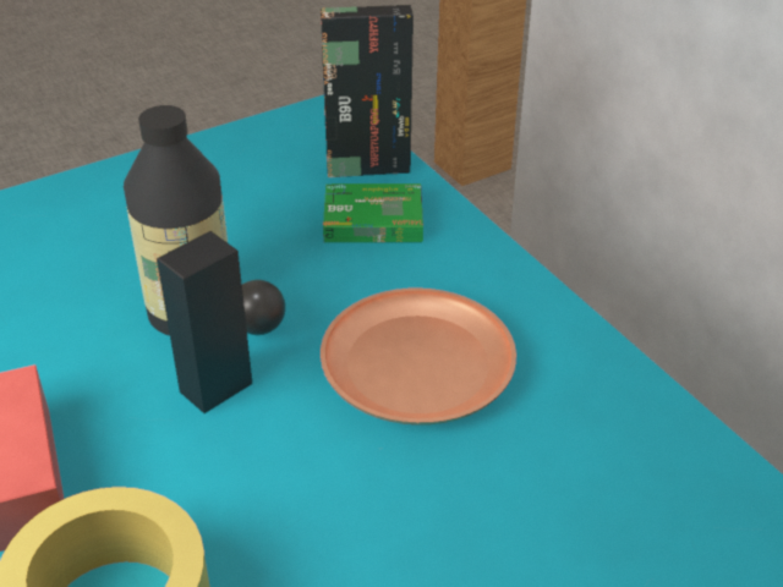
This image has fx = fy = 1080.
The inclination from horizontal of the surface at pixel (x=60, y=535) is 89 deg.
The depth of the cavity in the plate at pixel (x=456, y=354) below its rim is 0.011 m.
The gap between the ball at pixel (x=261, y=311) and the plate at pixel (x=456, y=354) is 0.033 m.
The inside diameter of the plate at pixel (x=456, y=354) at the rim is 0.129 m.
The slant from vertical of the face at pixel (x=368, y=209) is 90 deg.
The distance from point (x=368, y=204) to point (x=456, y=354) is 0.173 m.
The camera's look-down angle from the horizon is 40 deg.
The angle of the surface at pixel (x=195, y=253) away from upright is 90 deg.
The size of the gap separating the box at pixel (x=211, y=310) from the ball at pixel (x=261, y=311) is 0.022 m.
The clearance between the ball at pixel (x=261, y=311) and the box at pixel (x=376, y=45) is 0.178 m.
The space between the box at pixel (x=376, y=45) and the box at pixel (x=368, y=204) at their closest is 0.032 m.
